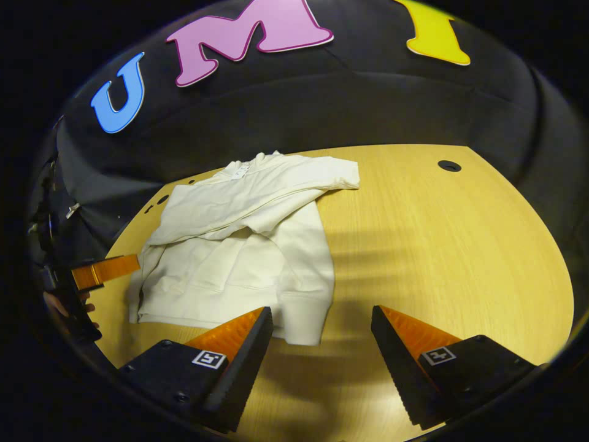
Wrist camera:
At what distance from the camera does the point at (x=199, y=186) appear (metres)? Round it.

0.47m

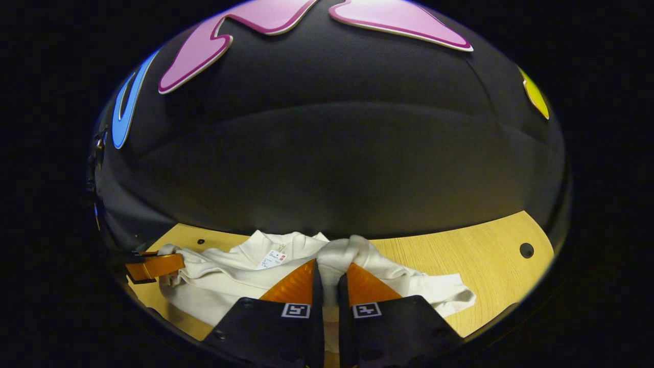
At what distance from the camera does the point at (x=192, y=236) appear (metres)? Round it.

0.33m

